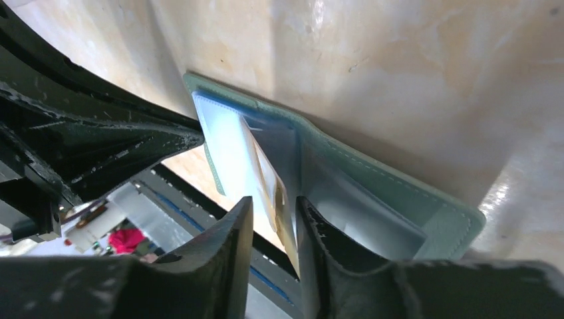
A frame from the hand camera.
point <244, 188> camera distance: 0.194 m.
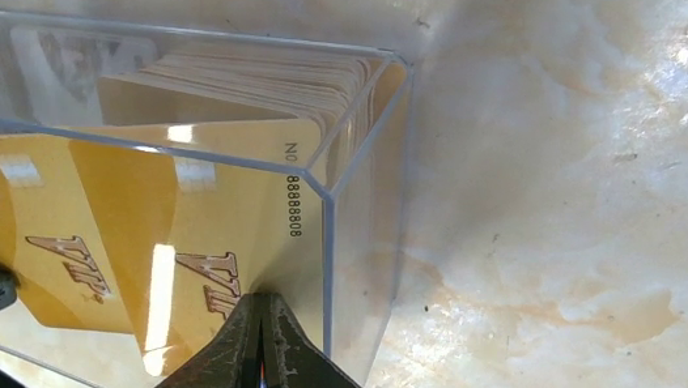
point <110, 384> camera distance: 0.293 m.
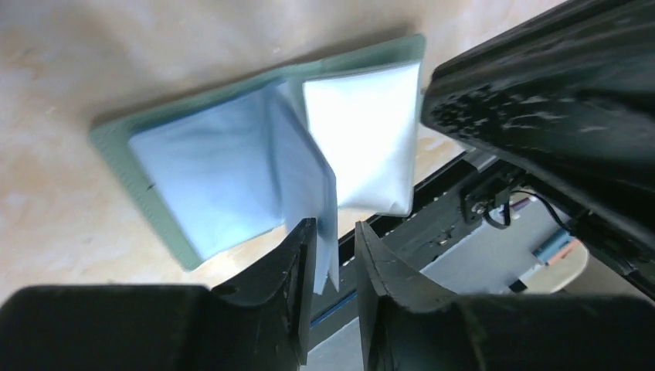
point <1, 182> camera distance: 0.126 m.
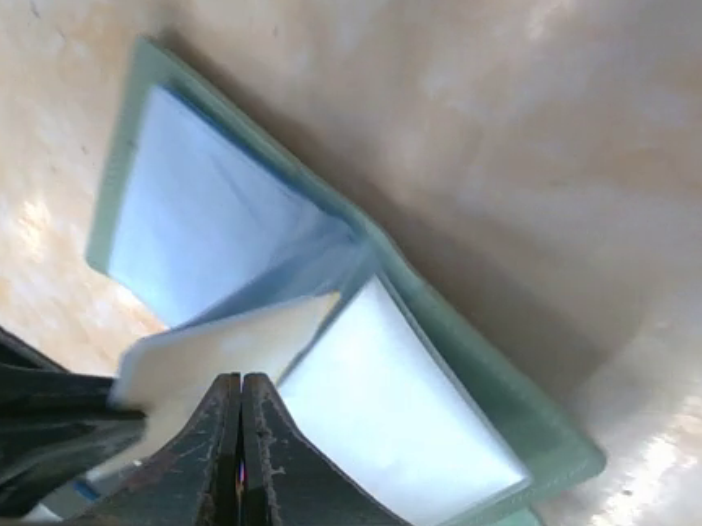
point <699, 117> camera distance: 0.141 m.
